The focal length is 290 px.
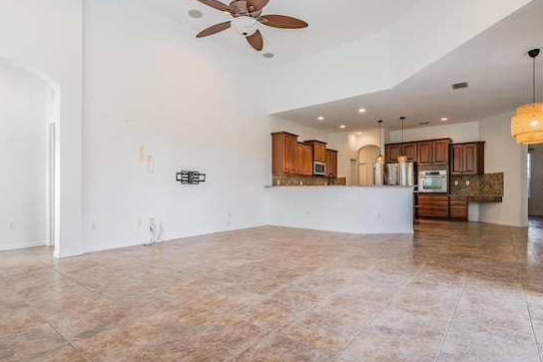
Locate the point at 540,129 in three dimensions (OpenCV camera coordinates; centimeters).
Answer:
(361, -68, 392)

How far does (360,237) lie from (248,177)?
3077 millimetres

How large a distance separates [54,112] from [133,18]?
2143 mm

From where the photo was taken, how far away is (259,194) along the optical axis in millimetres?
7746

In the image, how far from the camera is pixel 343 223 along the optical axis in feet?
21.9

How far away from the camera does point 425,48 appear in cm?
484

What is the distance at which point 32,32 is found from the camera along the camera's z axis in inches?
154

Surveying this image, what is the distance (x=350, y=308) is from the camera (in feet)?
7.75

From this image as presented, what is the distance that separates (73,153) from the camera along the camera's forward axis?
4.23m

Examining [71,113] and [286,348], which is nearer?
[286,348]

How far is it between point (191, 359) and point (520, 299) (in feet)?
9.25

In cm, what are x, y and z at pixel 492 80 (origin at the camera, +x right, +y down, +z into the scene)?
(411, -186, 545)

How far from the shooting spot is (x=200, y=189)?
6.16 m

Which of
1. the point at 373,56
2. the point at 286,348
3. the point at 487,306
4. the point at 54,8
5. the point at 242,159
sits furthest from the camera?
the point at 242,159

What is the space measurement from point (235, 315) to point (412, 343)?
1.24 metres

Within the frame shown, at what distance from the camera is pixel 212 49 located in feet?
21.2

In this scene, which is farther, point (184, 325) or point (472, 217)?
point (472, 217)

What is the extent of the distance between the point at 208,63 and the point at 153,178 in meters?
2.85

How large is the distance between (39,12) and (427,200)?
10.1 m

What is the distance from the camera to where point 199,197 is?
6128 millimetres

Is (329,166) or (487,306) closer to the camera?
(487,306)

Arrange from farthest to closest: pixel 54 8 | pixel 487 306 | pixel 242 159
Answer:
pixel 242 159 → pixel 54 8 → pixel 487 306

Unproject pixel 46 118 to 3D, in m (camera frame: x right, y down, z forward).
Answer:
(-4.05, -1.11, 5.19)
